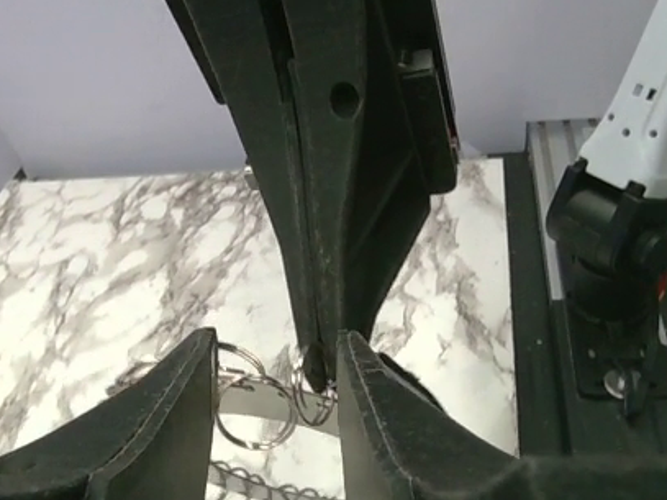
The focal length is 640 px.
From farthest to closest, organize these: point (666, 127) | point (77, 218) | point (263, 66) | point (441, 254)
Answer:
point (77, 218) → point (441, 254) → point (666, 127) → point (263, 66)

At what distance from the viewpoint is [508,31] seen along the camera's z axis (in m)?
0.741

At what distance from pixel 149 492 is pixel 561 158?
75.8cm

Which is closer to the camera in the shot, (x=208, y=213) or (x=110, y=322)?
(x=110, y=322)

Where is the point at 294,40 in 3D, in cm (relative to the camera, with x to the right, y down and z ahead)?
(-1.0, -5.4, 16.6)

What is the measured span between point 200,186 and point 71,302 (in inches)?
9.09

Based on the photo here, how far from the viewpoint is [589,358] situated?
545 mm

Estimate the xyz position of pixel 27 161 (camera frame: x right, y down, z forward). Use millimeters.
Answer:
(-476, -138, 973)

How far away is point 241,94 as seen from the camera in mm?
177

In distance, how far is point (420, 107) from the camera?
200 mm

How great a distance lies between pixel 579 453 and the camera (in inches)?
19.36

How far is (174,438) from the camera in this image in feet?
0.302

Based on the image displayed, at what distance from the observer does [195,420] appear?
107mm

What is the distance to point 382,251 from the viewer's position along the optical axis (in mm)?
205

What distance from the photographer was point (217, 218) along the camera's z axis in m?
0.785

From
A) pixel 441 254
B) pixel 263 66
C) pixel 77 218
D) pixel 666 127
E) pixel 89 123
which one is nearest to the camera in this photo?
pixel 263 66

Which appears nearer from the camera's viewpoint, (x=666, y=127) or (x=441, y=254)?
(x=666, y=127)

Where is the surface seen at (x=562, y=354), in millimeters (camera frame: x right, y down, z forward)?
(197, 90, 559)

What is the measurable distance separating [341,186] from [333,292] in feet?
0.096

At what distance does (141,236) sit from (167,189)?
0.097 m

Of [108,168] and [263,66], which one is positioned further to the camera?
[108,168]

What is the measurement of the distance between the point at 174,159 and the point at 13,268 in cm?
27.0

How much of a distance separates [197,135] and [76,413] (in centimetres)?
43.7
